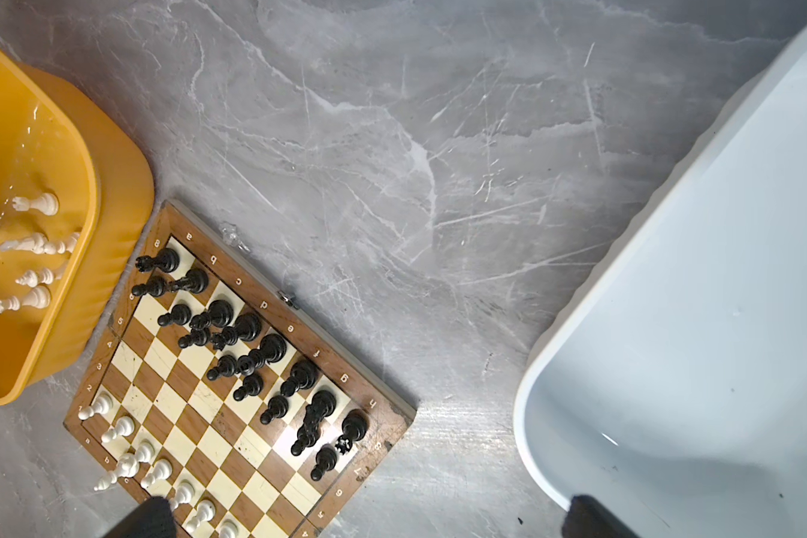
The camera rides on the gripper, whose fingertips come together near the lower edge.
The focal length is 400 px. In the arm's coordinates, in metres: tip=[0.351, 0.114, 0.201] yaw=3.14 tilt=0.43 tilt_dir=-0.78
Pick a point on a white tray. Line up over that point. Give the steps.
White tray: pixel (777, 323)
Going straight down, the gripper lands at: (451, 318)
Offset right in the image ≈ 0.173 m
Offset up in the image ≈ 0.009 m
Image right, in the arm's axes = (cos(yaw), sin(yaw)) = (cos(3.14), sin(3.14)) = (-1.000, 0.002)
Image up, in the arm's axes = (-sin(yaw), cos(yaw)) = (-0.002, -1.000)
Move = offset right × image right + offset up × image up = 0.173 × (-1.000, 0.002) + 0.009 × (-0.002, -1.000) = (-0.173, -0.009) m
New position = tip + move = (0.351, 0.114) + (-0.173, -0.009) = (0.178, 0.105) m
Distance to move = √((-0.173)² + (-0.009)²) = 0.173 m
Lined up already (within 0.02 m)? 0.173 ≥ 0.02, so no
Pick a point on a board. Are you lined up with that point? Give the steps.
Board: pixel (205, 398)
Going straight down, the gripper lands at: (451, 318)
Offset right in the image ≈ -0.191 m
Offset up in the image ≈ -0.072 m
Image right, in the arm's axes = (cos(yaw), sin(yaw)) = (cos(3.14), sin(3.14)) = (-1.000, 0.002)
Image up, in the arm's axes = (-sin(yaw), cos(yaw)) = (-0.002, -1.000)
Move = offset right × image right + offset up × image up = -0.191 × (-1.000, 0.002) + (-0.072) × (-0.002, -1.000) = (0.191, 0.072) m
New position = tip + move = (0.351, 0.114) + (0.191, 0.072) = (0.542, 0.186) m
Distance to move = √(0.191² + 0.072²) = 0.204 m
Lined up (within 0.02 m)? 0.204 ≥ 0.02, so no
